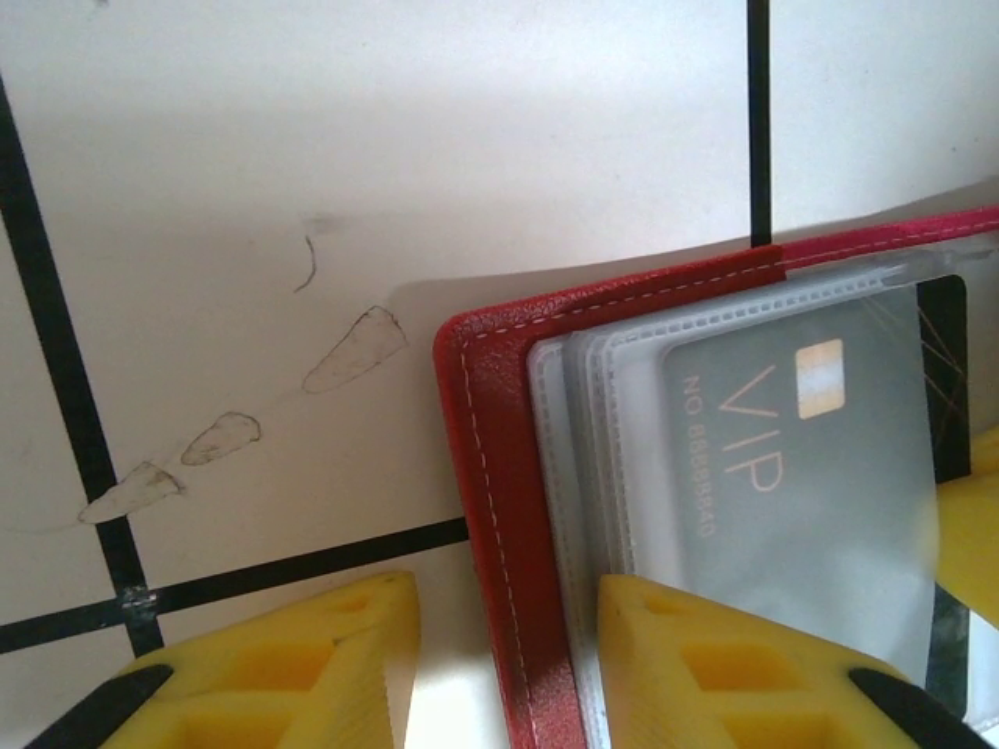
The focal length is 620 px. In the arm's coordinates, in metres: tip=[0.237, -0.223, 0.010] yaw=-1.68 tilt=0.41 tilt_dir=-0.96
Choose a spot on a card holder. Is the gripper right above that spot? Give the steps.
Card holder: pixel (492, 467)
Going straight down, the gripper lands at: (505, 602)
Error right in the image ≈ -0.004 m
Error up in the image ≈ 0.024 m
Image right, in the arm's axes = (cos(yaw), sin(yaw)) = (cos(-1.68), sin(-1.68)) = (-0.109, -0.994)
Image up, in the arm's axes = (-sin(yaw), cos(yaw)) = (0.994, -0.109)
Move = error right · image right + error up · image up = -0.004 · (-0.109, -0.994) + 0.024 · (0.994, -0.109) = (0.024, 0.001) m
New position = tip + move = (0.237, -0.223) + (0.024, 0.001) = (0.261, -0.222) m
Length of the move = √(0.024² + 0.001²) = 0.024 m
Lined up (within 0.02 m)? 0.024 ≥ 0.02, so no
